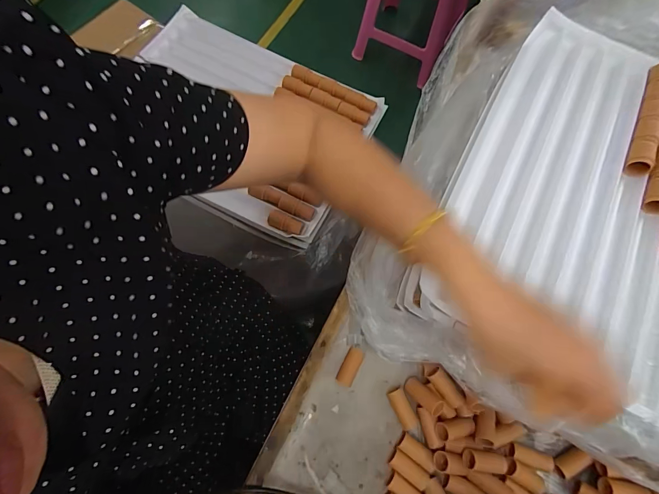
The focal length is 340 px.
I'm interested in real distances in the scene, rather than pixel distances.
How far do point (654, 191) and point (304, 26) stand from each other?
1.64 m

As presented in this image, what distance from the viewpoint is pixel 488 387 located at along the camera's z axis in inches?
12.54

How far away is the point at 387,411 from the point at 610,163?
0.41 m

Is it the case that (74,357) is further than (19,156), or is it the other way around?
(74,357)

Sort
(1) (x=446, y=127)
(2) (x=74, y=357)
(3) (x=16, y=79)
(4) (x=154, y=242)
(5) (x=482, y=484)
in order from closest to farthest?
1. (3) (x=16, y=79)
2. (4) (x=154, y=242)
3. (2) (x=74, y=357)
4. (5) (x=482, y=484)
5. (1) (x=446, y=127)

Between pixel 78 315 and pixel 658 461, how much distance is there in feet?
1.65

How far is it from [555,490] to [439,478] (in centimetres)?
14.4

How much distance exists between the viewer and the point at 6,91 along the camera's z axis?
14.2cm

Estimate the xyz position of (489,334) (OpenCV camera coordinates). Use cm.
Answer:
(11.7, 6.4, 24.7)

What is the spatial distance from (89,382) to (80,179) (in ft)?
0.45

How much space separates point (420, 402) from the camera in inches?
15.94

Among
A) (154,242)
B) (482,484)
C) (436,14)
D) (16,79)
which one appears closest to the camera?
(16,79)

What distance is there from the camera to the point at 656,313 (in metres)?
0.36

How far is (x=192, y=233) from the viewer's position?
69.8 cm

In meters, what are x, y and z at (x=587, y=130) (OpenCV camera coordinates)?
(0.331, -0.150, 0.432)

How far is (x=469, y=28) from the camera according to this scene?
509 millimetres

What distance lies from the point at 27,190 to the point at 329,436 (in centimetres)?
38.8

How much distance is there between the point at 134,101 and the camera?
0.19 meters

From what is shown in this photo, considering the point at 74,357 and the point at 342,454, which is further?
the point at 342,454

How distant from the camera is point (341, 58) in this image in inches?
60.82

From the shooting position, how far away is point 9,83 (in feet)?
0.47

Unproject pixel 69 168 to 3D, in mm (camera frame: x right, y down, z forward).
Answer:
(-123, -37, 160)

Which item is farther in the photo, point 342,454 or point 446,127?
point 446,127
